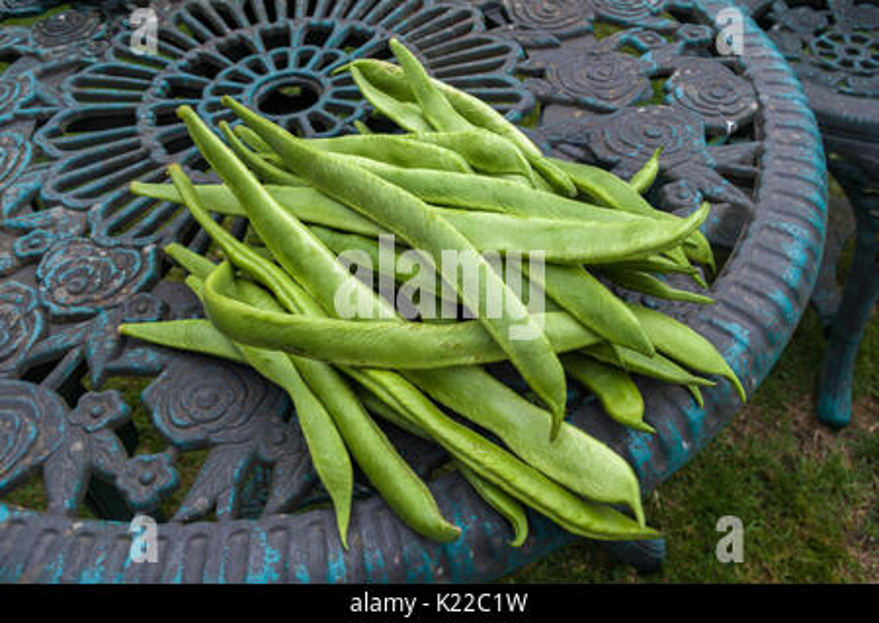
Which measures more along its longest side: the pile of green beans or the curved bean pod @ (x=377, y=336)?
Answer: The pile of green beans.
the long green bean @ (x=430, y=243) how wide
Answer: 0.018 m.
How wide is the curved bean pod @ (x=377, y=336) from the gripper's point of view?
Answer: 0.022 m.
Where along the depth axis is the long green bean @ (x=430, y=243), counting from the camera?
Answer: 0.497 m.
